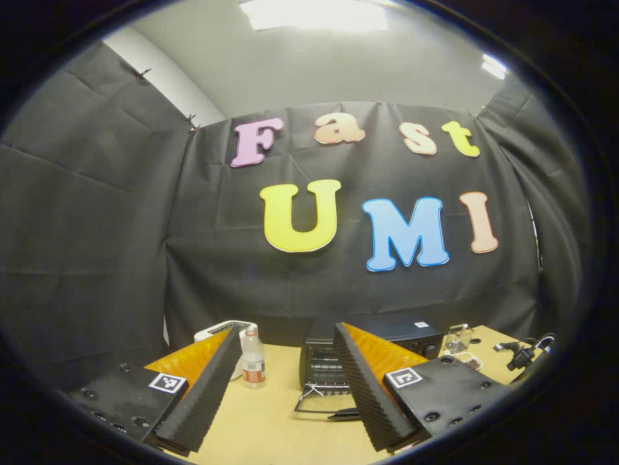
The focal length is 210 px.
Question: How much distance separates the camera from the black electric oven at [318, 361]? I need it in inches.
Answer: 17.3 inches

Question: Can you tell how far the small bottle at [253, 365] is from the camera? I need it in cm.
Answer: 41.9 centimeters

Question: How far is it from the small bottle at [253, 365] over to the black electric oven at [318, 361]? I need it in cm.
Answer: 17.3 centimeters

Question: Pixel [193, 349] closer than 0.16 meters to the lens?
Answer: Yes

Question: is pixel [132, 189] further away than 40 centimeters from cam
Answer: Yes

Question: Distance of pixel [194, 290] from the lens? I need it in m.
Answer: 0.825 meters

